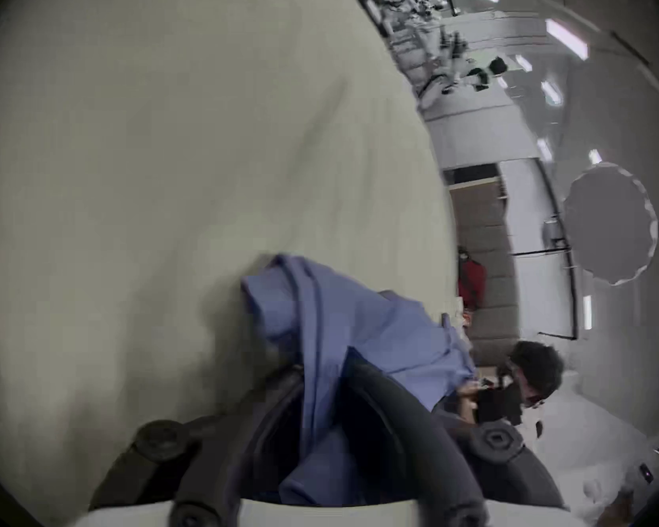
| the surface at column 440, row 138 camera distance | 269.7 cm |
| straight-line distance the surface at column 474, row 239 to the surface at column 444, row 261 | 72.0 cm |
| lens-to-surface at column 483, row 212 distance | 115.2 cm |
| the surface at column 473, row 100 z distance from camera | 243.2 cm |
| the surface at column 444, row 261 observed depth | 63.8 cm |
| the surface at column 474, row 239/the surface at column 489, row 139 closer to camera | the surface at column 474, row 239 |
